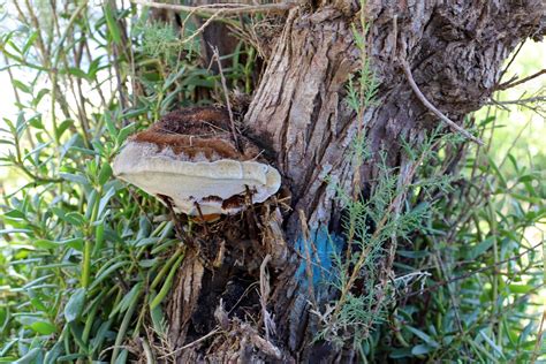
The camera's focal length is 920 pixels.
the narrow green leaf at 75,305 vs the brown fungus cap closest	The brown fungus cap.
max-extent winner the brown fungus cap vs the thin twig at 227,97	The brown fungus cap.
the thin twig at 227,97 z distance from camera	1.155 m.
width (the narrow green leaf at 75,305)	0.022 m.
